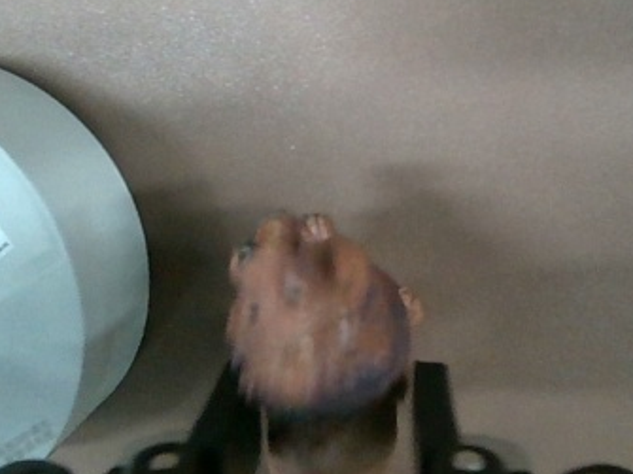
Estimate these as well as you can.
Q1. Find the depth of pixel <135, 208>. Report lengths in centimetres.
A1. ~21 centimetres

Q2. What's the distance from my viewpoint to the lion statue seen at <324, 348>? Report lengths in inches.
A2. ~5 inches

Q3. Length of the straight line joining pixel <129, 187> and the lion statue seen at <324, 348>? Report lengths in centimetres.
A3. ~10 centimetres

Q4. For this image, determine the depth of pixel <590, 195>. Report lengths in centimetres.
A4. ~18 centimetres

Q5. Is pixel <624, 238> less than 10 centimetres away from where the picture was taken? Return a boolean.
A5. False

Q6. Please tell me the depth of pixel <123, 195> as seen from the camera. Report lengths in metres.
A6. ~0.20 metres

